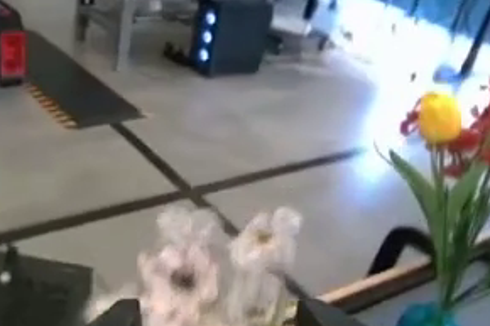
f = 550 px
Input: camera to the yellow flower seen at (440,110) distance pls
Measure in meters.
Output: 0.459 m, roughly.
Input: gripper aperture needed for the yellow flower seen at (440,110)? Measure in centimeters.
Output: About 3.3 cm, judging by the image.
